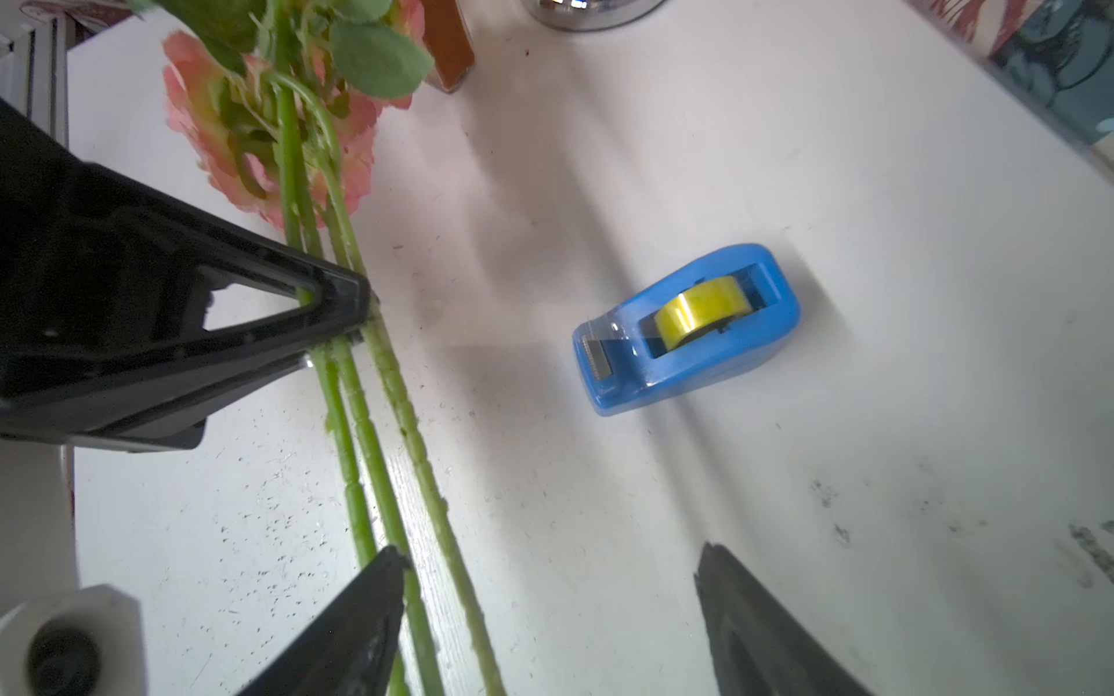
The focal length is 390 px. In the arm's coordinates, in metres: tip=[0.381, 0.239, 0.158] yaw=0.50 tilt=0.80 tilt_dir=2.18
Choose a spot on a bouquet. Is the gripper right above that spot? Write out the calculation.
Bouquet: pixel (198, 137)
Spot straight below the gripper: (583, 520)
Error right in the image: about -0.137 m
Error up in the image: about 0.134 m
Image right, in the arm's axes = (cos(yaw), sin(yaw)) = (cos(0.50), sin(0.50)) = (0.878, 0.479)
Image up, in the arm's axes = (-sin(yaw), cos(yaw)) = (-0.479, 0.878)
Move = error right * image right + error up * image up = -0.137 * (0.878, 0.479) + 0.134 * (-0.479, 0.878) = (-0.184, 0.052) m
Goal = tip + move = (0.381, 0.239) + (-0.184, 0.052) = (0.197, 0.291) m
Length of the move = sqrt((-0.184)^2 + 0.052^2) = 0.191 m
Lined up (within 0.02 m)? 0.191 >= 0.02, so no
